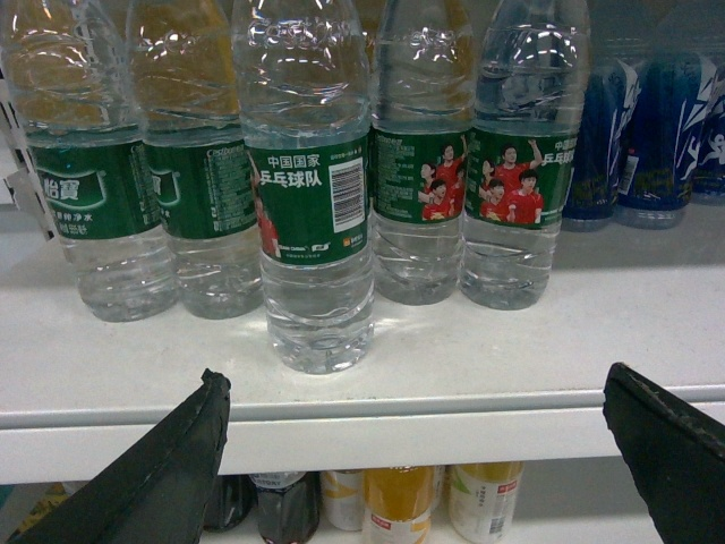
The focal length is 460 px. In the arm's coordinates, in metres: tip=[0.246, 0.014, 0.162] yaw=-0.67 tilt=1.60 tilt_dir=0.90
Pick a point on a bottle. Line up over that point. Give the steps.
Bottle: pixel (64, 59)
Where the gripper would land: below the picture
Offset right in the picture ≈ -0.168 m
Offset up in the picture ≈ 0.175 m
Picture right, in the arm's axes = (cos(yaw), sin(yaw)) = (cos(-0.67), sin(-0.67)) = (0.784, -0.621)
Picture up, in the arm's axes = (-sin(yaw), cos(yaw)) = (0.621, 0.784)
Move = offset right × picture right + offset up × picture up = -0.168 × (0.784, -0.621) + 0.175 × (0.621, 0.784) = (-0.023, 0.242) m
Target = tip + move = (0.246, 0.014) + (-0.023, 0.242) = (0.223, 0.256) m
Distance to move = √((-0.023)² + 0.242²) = 0.243 m
Already lined up (within 0.02 m)? 0.243 ≥ 0.02, so no
